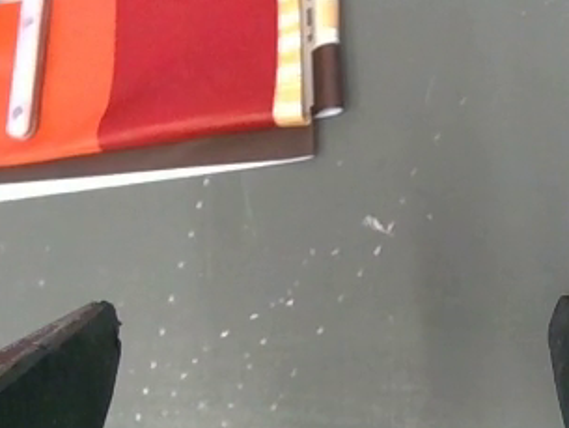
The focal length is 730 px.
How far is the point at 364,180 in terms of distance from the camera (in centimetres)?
30.4

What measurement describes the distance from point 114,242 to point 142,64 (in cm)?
8.4

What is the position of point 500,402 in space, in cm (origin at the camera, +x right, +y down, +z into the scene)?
(8.2, 7.1, 26.8)

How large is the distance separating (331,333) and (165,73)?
0.142m

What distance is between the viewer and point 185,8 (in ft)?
1.131

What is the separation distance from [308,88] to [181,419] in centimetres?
15.2

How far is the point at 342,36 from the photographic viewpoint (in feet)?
1.040

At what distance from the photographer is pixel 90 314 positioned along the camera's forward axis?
13.9cm

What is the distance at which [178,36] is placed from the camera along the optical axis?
0.343 metres

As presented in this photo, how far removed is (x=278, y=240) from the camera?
0.315 m

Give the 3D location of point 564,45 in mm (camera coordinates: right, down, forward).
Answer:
(110, -66, 279)

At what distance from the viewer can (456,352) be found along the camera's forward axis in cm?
27.8

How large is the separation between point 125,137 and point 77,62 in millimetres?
53

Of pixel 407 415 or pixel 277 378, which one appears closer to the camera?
pixel 407 415

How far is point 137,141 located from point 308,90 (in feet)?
0.284

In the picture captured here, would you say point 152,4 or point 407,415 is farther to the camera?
point 152,4

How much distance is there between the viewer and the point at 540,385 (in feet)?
0.865

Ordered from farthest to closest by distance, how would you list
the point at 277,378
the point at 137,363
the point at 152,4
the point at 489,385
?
the point at 152,4
the point at 137,363
the point at 277,378
the point at 489,385

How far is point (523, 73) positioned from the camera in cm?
28.4

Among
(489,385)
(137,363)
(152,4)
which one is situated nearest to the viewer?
(489,385)

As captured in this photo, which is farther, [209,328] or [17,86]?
[17,86]

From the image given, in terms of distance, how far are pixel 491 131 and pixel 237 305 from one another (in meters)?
0.129

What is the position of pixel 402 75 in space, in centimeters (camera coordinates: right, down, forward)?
(5.0, -5.8, 30.4)
